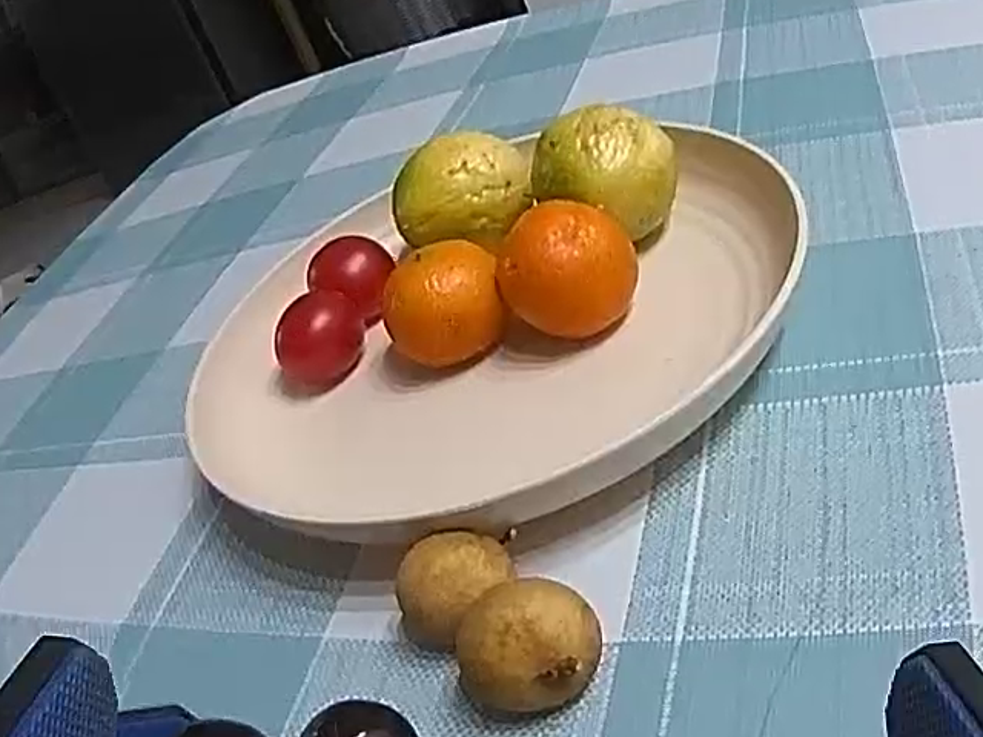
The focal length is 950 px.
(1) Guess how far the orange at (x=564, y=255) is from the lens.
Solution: 0.259m.
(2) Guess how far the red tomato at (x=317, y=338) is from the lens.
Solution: 0.297m.
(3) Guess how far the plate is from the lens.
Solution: 0.256m.
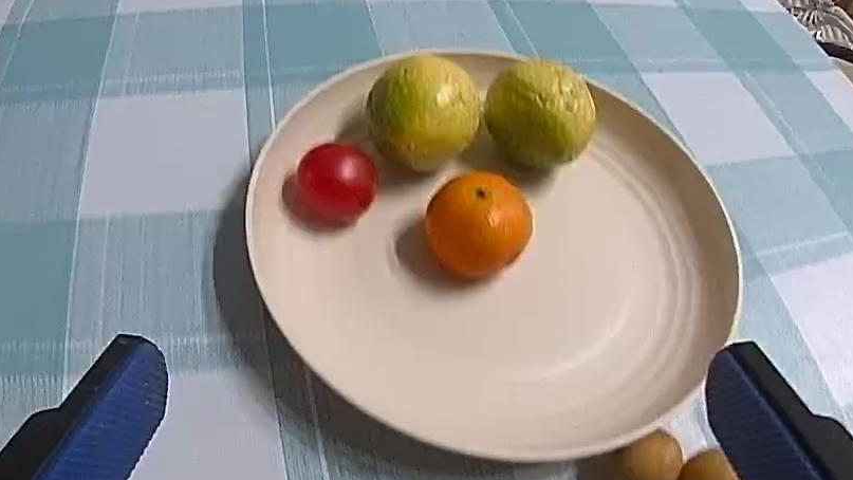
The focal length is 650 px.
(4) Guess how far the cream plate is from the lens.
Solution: 0.230m.
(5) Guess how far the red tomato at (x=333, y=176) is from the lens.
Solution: 0.242m.
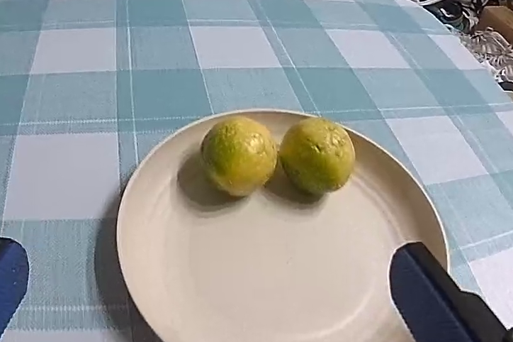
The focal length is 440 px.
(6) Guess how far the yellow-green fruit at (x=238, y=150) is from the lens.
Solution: 0.249m.
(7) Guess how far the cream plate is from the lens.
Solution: 0.230m.
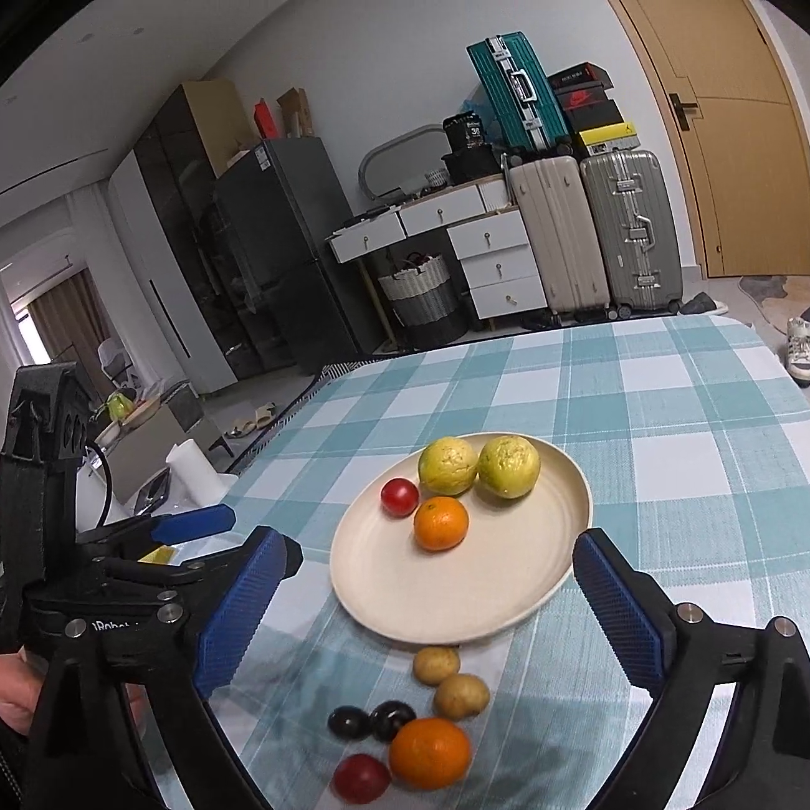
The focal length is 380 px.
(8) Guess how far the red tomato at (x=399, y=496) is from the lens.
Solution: 0.309m.
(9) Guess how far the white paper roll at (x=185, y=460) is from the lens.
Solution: 0.614m.
